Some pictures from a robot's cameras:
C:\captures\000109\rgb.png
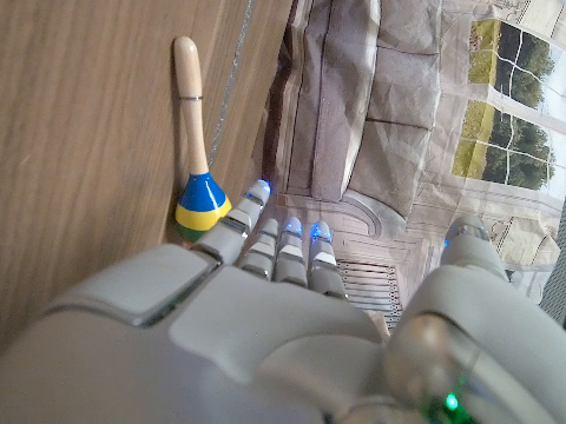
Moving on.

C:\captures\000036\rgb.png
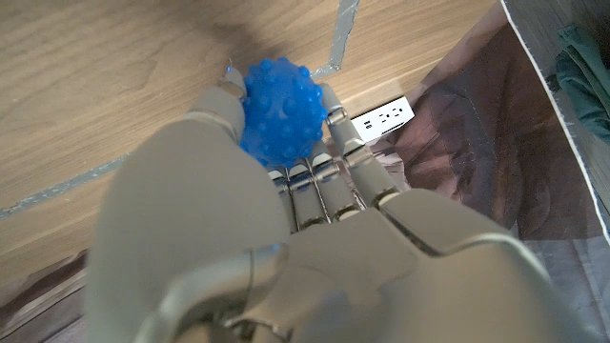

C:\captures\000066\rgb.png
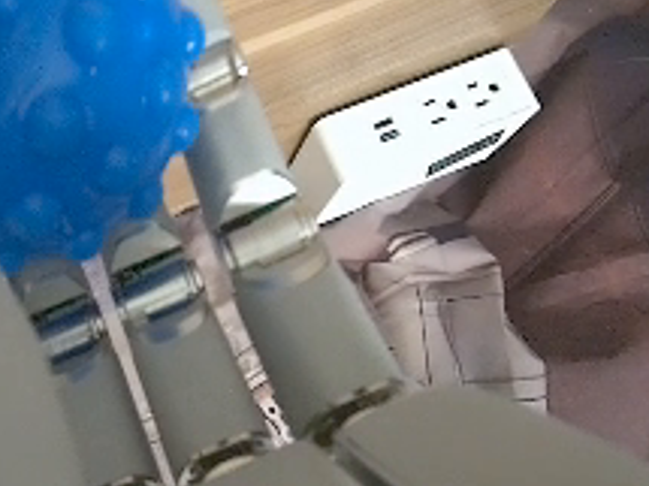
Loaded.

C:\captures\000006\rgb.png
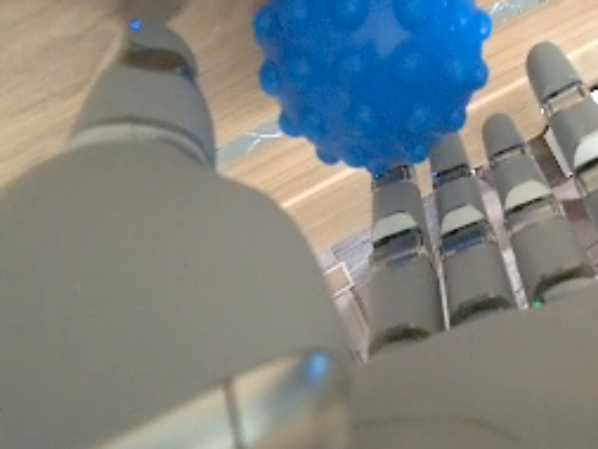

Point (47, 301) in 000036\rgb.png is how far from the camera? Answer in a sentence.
It's 42.3 cm away.
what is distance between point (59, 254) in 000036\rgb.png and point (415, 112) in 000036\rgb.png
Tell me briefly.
Roughly 80.5 cm.
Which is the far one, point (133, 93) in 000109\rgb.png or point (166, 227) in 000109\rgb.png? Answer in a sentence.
Point (166, 227) in 000109\rgb.png is further.
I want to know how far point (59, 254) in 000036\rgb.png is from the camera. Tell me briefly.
Maybe 41.8 cm.
